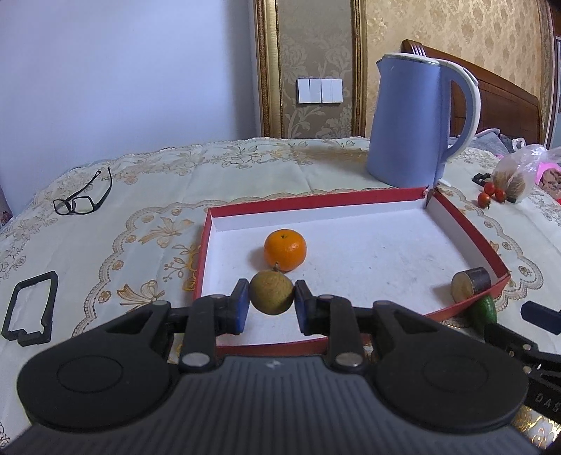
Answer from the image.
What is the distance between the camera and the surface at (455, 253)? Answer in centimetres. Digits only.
27.0
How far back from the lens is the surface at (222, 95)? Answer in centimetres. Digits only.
85.5
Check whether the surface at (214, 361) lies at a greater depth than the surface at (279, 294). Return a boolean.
false
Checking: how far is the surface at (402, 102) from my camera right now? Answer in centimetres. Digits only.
35.4
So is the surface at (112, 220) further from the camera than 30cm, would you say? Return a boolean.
true
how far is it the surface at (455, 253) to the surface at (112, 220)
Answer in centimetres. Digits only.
50.5
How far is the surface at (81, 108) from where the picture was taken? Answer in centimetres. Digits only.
71.6
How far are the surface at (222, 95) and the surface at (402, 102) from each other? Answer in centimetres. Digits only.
68.6
